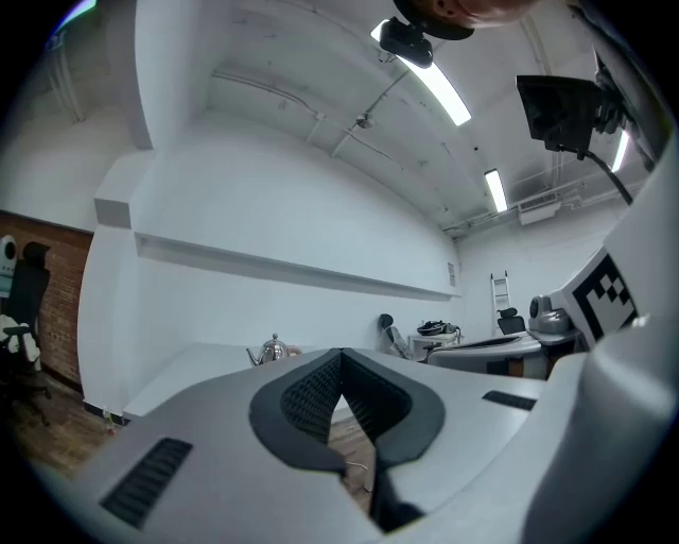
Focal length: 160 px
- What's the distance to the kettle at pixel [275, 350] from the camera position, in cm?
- 58.6 centimeters.
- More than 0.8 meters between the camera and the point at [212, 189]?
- Yes.
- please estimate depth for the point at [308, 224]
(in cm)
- 147.8 centimeters.
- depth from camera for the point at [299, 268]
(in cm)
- 148.6 centimeters.
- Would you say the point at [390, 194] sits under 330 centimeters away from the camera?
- Yes.
